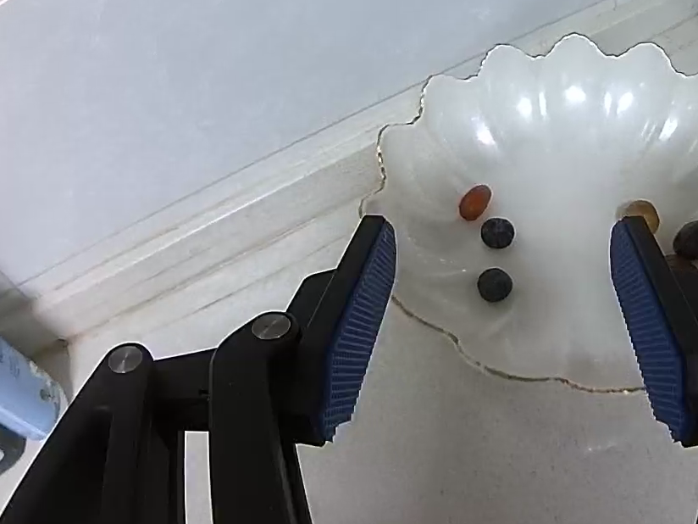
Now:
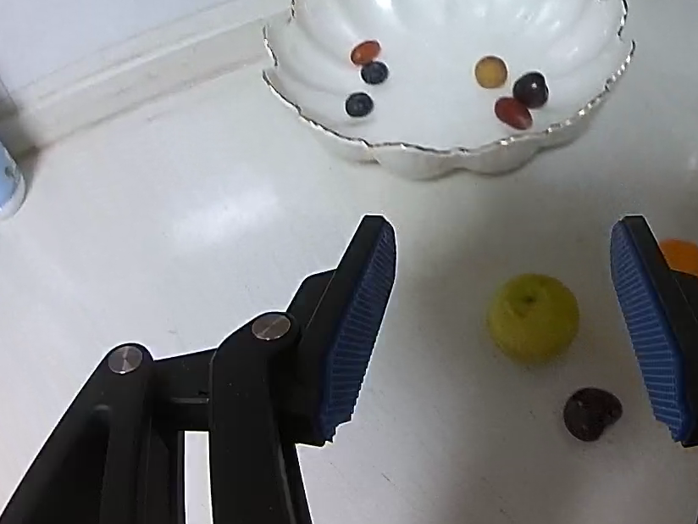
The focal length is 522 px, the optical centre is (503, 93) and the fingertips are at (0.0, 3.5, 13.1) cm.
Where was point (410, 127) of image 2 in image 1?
[562, 308]
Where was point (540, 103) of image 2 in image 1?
out of view
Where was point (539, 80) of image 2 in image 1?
out of view
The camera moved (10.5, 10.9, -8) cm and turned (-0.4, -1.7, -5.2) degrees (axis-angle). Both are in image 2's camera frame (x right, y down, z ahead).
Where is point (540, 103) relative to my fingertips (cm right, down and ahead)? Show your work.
Same point in image 1: out of view, so can't triangulate
Depth by eye ≈ 39.4 cm
Right of the camera = (x - centre x) · depth / focal length = (540 - 503) · 39.4 / 522 = 2.8 cm
Down from the camera = (y - centre y) · depth / focal length = (103 - 93) · 39.4 / 522 = 0.8 cm
From the fingertips = (right, down, depth) - fingertips = (2.8, 0.8, 39.4) - (0.0, 3.5, 13.1) = (2.8, -2.7, 26.3) cm
Would closing now pinch that exact spot? no
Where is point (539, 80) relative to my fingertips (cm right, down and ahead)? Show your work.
Same point in image 1: out of view, so can't triangulate
Depth by eye ≈ 38.9 cm
Right of the camera = (x - centre x) · depth / focal length = (539 - 503) · 38.9 / 522 = 2.7 cm
Down from the camera = (y - centre y) · depth / focal length = (80 - 93) · 38.9 / 522 = -1.0 cm
From the fingertips = (right, down, depth) - fingertips = (2.7, -1.0, 38.9) - (0.0, 3.5, 13.1) = (2.7, -4.5, 25.8) cm
Would closing now pinch that exact spot? no
